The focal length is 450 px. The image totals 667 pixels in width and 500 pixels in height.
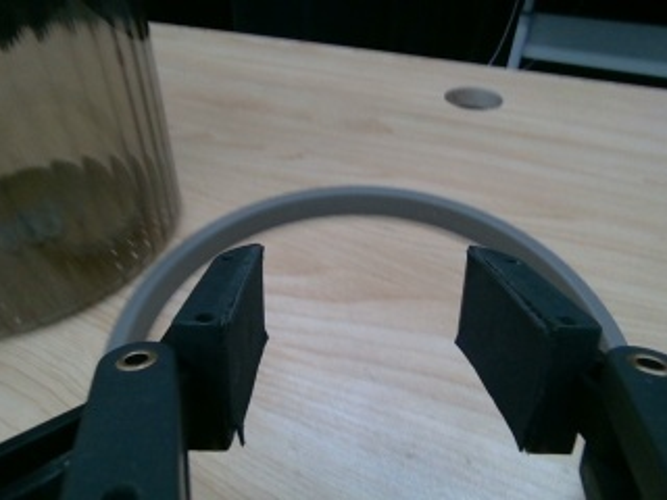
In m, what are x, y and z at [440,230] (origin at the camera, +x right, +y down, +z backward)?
(0.061, -0.011, -0.260)

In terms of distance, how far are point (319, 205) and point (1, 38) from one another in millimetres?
163

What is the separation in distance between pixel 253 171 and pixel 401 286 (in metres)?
0.14

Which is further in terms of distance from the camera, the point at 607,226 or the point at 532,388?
the point at 607,226

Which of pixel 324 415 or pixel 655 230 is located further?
pixel 655 230

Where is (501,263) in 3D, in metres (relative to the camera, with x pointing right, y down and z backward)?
(0.034, 0.003, -0.093)

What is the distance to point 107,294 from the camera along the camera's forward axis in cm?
22.4

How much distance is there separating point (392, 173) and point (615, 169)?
5.95 inches

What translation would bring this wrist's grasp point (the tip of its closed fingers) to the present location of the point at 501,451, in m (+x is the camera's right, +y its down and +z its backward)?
(0.054, 0.066, -0.051)

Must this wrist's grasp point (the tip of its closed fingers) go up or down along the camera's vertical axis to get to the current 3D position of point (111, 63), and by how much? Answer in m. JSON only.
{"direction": "up", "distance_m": 0.084}

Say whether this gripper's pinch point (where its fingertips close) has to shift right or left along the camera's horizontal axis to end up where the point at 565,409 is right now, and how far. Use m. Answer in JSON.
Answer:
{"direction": "right", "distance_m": 0.031}

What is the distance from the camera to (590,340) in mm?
70

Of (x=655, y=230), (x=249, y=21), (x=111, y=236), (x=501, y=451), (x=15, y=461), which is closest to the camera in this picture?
(x=15, y=461)

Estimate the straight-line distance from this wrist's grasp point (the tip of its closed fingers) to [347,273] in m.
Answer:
0.12

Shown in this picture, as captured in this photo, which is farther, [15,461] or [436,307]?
[436,307]

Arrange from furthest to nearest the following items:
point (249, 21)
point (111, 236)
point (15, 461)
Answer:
point (249, 21)
point (111, 236)
point (15, 461)

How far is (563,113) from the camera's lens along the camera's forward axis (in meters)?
0.37

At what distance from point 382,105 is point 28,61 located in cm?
28.5

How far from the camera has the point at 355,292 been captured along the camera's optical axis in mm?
224

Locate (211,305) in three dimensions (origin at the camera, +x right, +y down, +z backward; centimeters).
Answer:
(-2.1, 1.0, -7.8)

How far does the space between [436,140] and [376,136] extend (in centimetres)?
4.5

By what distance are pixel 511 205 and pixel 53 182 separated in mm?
243

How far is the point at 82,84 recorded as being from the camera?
17.5 centimetres

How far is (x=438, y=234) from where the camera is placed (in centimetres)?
25.6

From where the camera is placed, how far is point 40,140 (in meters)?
0.17

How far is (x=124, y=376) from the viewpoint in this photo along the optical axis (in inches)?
2.49

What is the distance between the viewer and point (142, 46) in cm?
20.2
